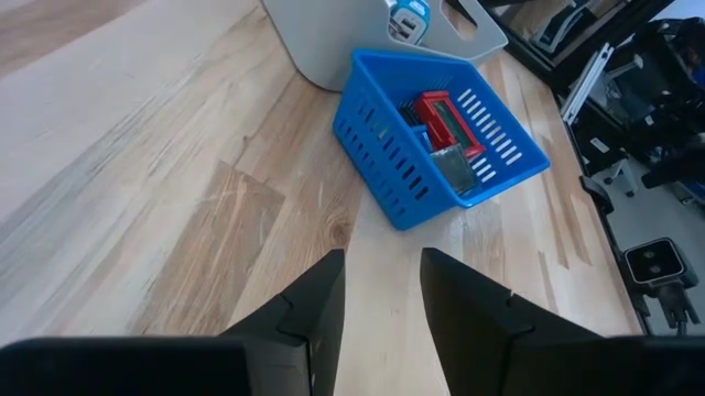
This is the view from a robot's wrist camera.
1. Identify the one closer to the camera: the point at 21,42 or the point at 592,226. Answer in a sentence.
It looks like the point at 21,42 is nearer.
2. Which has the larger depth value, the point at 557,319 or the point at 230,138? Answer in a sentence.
That would be the point at 230,138.
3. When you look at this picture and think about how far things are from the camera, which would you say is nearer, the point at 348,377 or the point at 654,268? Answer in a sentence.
The point at 348,377 is in front.
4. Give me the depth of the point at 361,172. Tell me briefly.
Around 240 mm.
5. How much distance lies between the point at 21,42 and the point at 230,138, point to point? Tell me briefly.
About 101 mm.
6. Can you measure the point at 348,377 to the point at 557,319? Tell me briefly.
~125 mm
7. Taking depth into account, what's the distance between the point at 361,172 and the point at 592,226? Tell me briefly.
approx 333 mm
